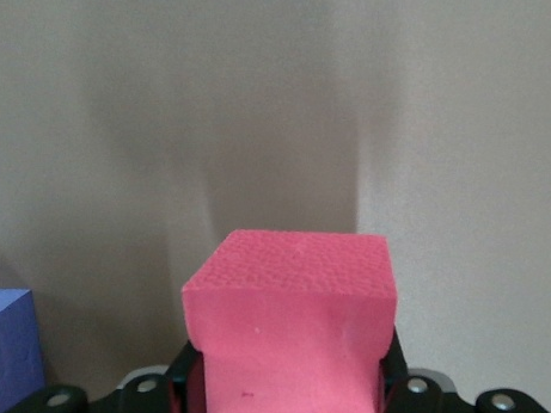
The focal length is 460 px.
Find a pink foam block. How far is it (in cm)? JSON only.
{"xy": [291, 312], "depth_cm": 12.7}
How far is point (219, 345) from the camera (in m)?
0.130
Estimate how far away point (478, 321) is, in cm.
24.5
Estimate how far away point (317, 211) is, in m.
0.230
